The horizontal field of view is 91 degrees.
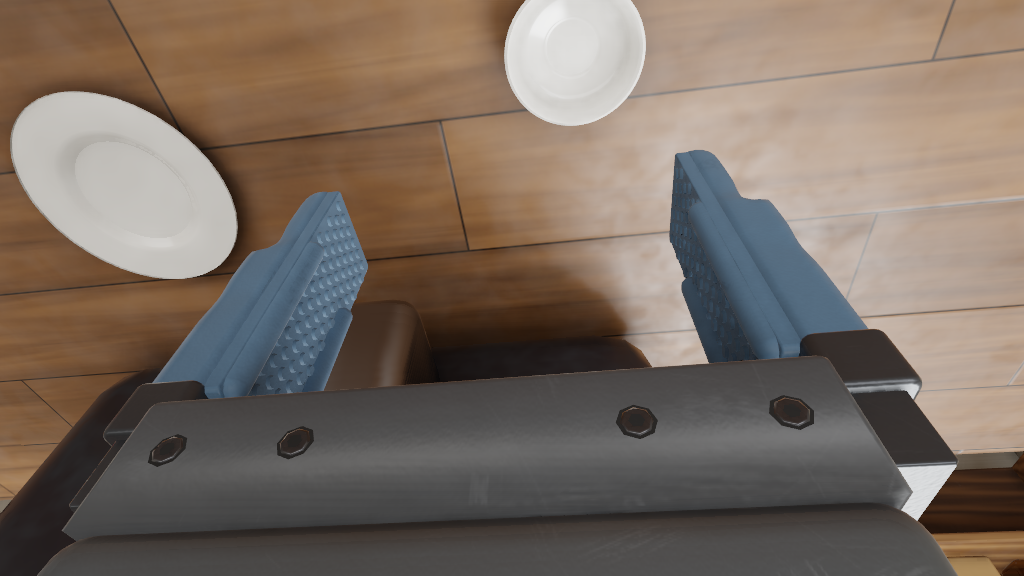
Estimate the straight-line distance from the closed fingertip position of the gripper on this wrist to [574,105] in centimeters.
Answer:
23.8

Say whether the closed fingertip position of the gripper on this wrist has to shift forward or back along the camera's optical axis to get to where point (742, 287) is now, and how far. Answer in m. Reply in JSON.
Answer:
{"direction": "back", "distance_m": 0.059}

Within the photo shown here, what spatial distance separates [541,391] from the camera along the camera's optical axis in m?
0.067

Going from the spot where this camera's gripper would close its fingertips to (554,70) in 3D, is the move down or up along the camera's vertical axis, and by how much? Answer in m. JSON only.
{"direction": "up", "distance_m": 0.129}

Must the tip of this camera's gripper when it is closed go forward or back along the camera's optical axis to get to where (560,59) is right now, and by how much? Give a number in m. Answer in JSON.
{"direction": "forward", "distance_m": 0.197}

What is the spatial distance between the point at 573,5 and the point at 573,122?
7.2 centimetres

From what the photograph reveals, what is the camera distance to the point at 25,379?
0.588m

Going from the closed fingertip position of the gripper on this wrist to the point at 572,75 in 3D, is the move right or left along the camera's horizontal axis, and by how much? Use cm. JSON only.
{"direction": "right", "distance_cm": 4.3}

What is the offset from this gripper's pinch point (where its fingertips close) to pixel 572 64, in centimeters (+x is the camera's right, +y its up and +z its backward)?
(4.3, 13.2, -19.9)

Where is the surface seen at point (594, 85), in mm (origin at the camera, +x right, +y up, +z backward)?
(58, 142, -355)

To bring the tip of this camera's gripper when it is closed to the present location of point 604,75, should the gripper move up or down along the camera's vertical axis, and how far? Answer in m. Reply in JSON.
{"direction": "up", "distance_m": 0.125}

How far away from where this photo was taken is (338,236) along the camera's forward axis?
14.3 centimetres

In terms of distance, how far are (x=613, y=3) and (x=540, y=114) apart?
8.0 cm

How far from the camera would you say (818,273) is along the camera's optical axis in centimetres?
9.2

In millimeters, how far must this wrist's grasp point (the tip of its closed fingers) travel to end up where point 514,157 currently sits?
263

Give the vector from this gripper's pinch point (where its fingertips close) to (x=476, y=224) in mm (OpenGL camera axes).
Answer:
(-30, 33, -289)

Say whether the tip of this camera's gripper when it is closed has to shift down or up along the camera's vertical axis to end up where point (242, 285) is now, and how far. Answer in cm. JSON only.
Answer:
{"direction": "down", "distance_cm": 2.2}

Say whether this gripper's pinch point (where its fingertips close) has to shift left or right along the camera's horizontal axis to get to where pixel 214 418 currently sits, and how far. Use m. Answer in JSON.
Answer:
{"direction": "left", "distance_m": 0.040}

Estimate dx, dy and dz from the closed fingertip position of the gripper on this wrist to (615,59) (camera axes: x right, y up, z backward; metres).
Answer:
(0.071, 0.133, -0.192)

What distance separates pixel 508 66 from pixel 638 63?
0.084 meters
